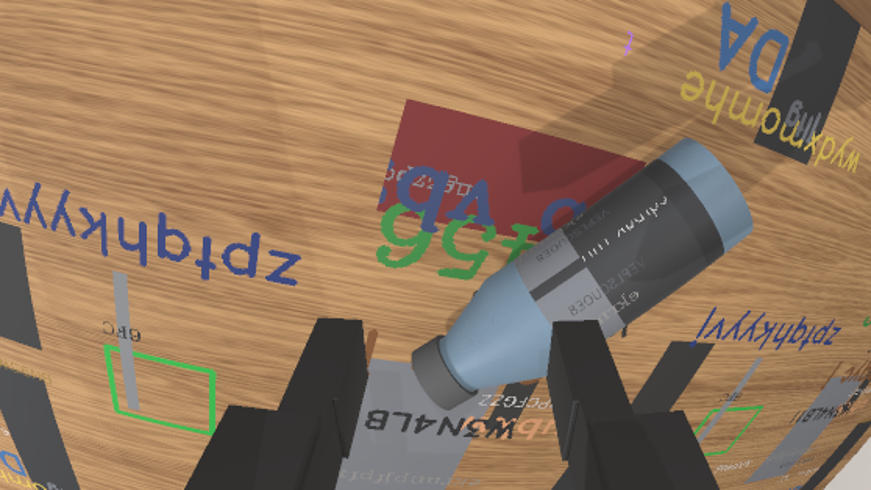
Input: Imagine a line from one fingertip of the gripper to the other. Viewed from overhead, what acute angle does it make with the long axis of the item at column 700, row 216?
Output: 35°
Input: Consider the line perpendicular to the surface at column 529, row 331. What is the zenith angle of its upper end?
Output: 33°
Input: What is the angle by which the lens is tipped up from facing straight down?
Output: 32°
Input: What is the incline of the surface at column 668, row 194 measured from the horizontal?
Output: 63°
